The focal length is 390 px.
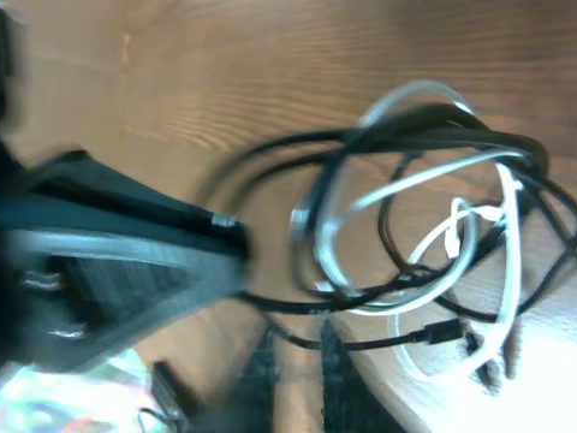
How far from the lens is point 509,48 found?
24.8 cm

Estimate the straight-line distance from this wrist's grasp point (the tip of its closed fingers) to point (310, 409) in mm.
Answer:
344

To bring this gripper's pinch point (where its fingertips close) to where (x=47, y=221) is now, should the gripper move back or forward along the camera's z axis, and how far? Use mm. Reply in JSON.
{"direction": "forward", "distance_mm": 24}

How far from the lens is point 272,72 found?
0.45 meters

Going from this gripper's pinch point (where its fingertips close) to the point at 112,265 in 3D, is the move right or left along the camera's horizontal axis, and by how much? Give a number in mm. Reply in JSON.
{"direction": "left", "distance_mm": 57}

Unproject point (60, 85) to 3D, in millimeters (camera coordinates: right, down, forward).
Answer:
(-476, -273, 808)

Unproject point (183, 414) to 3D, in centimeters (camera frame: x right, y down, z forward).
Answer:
(-15.4, 29.1, 57.2)

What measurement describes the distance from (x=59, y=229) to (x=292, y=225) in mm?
310

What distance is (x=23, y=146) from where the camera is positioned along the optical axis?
0.79m

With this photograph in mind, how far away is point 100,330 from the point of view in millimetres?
134

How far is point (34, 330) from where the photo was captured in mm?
130

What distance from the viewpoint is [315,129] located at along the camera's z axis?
0.39 meters

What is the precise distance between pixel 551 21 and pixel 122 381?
118.7 cm

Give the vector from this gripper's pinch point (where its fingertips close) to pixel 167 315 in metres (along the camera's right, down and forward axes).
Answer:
(-0.041, -0.001, 0.038)

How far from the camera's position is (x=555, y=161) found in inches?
8.98

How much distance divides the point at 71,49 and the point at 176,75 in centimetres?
31.9

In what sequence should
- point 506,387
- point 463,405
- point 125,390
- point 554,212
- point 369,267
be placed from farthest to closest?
point 125,390
point 369,267
point 463,405
point 506,387
point 554,212

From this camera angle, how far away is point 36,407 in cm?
94.9

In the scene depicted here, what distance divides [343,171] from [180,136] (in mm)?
373

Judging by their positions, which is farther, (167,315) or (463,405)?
(463,405)

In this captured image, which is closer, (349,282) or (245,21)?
(349,282)

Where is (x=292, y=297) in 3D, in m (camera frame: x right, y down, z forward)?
(0.005, 0.087, 0.418)

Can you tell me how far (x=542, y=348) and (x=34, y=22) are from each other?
95.1 centimetres

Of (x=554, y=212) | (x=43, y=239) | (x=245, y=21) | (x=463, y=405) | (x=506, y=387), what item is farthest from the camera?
(x=245, y=21)

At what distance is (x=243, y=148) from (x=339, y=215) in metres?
0.19

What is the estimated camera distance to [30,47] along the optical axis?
2.496 feet
